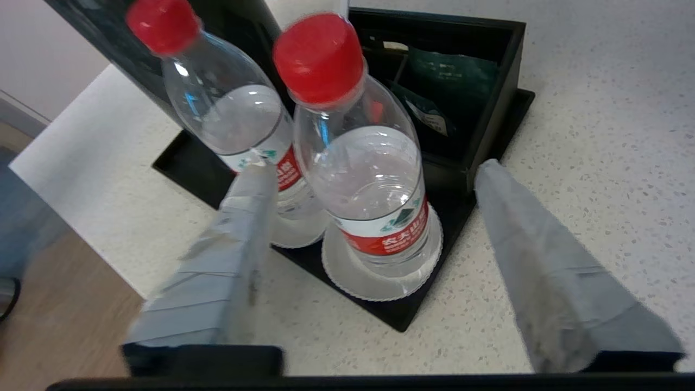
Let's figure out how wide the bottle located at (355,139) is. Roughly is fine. 6 cm
